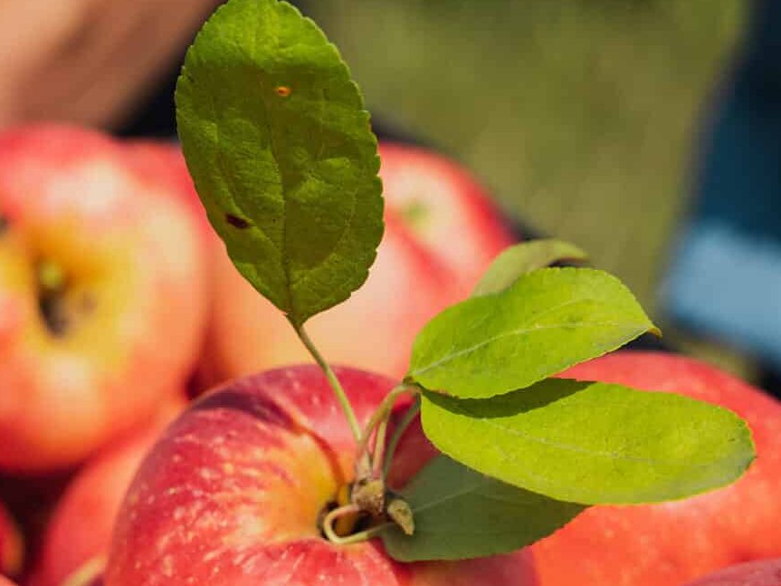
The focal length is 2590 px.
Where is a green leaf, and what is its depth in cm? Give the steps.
Pixel: (593, 442)
Edge pixels: (423, 427), (753, 455)
Size in the image = √((753 − 423)² + (455 − 427)²) = 331 px
Actual size ≈ 5.0 cm
Depth = focal length × actual size ÷ size in the image = 2590 × 5.0 ÷ 331 = 39.1 cm
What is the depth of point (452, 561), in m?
0.41
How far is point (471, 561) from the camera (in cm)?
41.6
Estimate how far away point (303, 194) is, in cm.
40.2
